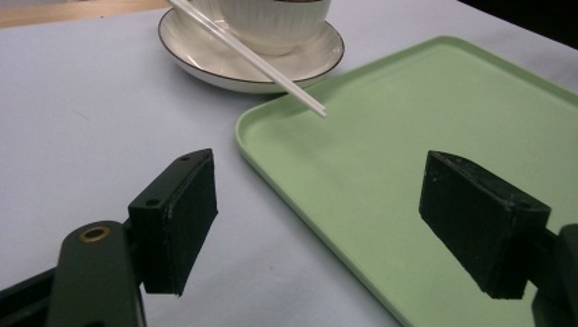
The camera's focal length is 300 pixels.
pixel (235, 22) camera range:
27 centimeters
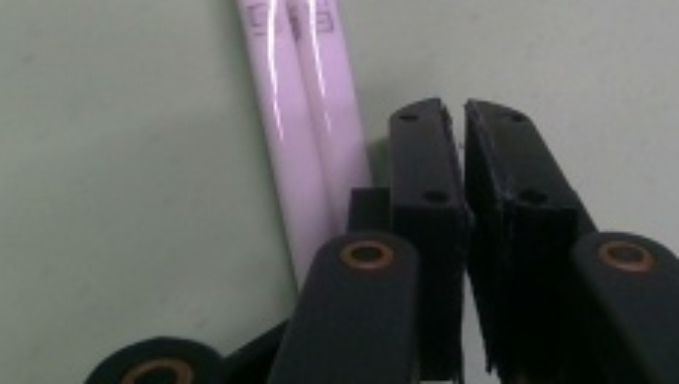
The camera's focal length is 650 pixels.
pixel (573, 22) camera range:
13 centimeters
